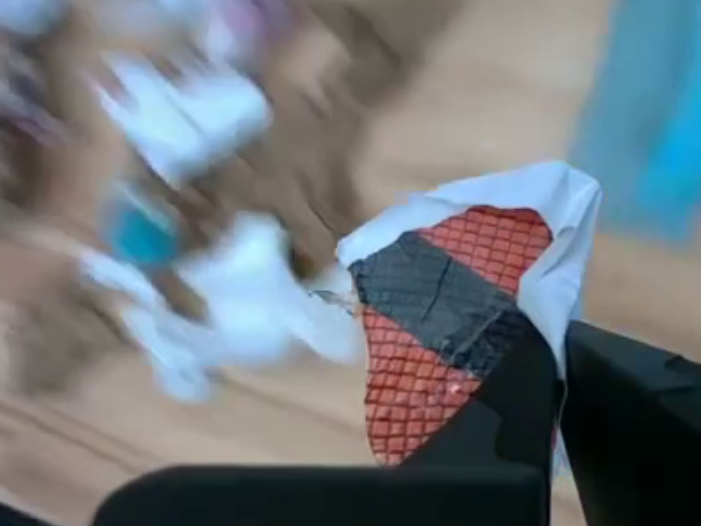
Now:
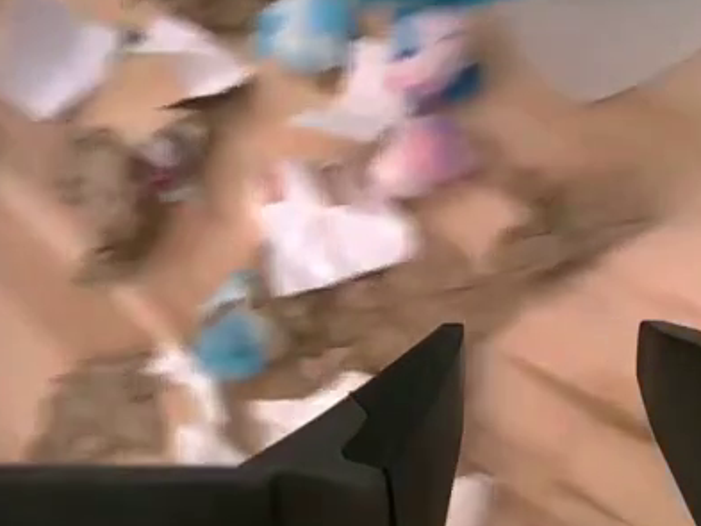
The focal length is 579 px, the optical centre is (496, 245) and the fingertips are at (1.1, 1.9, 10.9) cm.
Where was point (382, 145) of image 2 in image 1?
[203, 20]
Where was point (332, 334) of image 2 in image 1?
[222, 199]
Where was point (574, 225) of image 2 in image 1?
[390, 41]
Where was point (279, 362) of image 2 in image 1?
[188, 238]
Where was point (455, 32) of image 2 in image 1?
out of view
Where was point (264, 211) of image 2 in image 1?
[119, 116]
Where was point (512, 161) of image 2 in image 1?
out of view
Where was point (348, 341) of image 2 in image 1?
[239, 201]
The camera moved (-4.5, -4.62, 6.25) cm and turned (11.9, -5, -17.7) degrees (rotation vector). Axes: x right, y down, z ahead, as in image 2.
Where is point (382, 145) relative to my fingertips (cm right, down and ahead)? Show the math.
Match in image 1: (203, 20)
Lens distortion: small
Without the rotation = (203, 20) rotated by (-11.9, 5, 17.7) degrees = (336, 91)
Parallax in y = 91 - 145 = -54 px
Pixels from centre = 91 - 245 = -154 px
Depth = (focal length * move down - pixels from centre * move ahead) / parallax = (579 * (-4.62) - (-154) * 6.25) / (-54) = (-2674.98 - (-962.5)) / (-54) = -1712.48 / (-54) = 31.7 cm
Right of the camera = (x - centre x) * depth / focal length = (382 - 496) * 31.7 / 579 = -6.2 cm
Down from the camera = (y - centre y) * depth / focal length = (145 - 245) * 31.7 / 579 = -5.5 cm
From the fingertips = (right, down, depth) - fingertips = (-6.2, -5.5, 31.7) - (1.1, 1.9, 10.9) = (-7.3, -7.4, 20.8) cm
Between the fingers? no
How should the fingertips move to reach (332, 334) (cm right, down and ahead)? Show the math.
Match in image 1: (222, 199)
Lens distortion: small
Without the rotation = (222, 199) rotated by (-11.9, 5, 17.7) degrees = (290, 247)
Parallax in y = 247 - 334 = -87 px
Pixels from centre = 247 - 245 = 2 px
Depth = (focal length * move down - pixels from centre * move ahead) / parallax = (579 * (-4.62) - 2 * 6.25) / (-87) = (-2674.98 - 12.5) / (-87) = -2687.48 / (-87) = 30.9 cm
Right of the camera = (x - centre x) * depth / focal length = (332 - 496) * 30.9 / 579 = -8.8 cm
Down from the camera = (y - centre y) * depth / focal length = (334 - 245) * 30.9 / 579 = 4.7 cm
From the fingertips = (right, down, depth) - fingertips = (-8.8, 4.7, 30.9) - (1.1, 1.9, 10.9) = (-9.9, 2.8, 20.0) cm
Between the fingers? no
